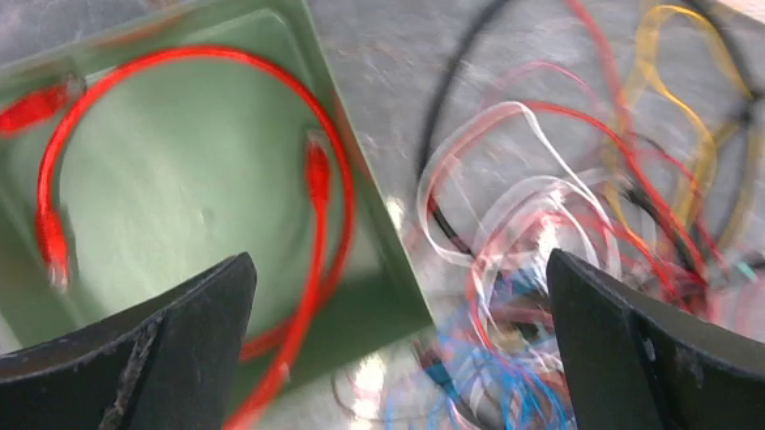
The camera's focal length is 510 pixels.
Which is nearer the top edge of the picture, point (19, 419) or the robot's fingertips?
The robot's fingertips are closer to the top edge than point (19, 419).
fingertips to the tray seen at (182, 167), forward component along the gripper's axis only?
Something like 12 centimeters.
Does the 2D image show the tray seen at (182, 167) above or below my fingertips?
The tray seen at (182, 167) appears above the fingertips in the 2D image.
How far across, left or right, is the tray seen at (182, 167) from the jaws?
Around 12 centimeters left.
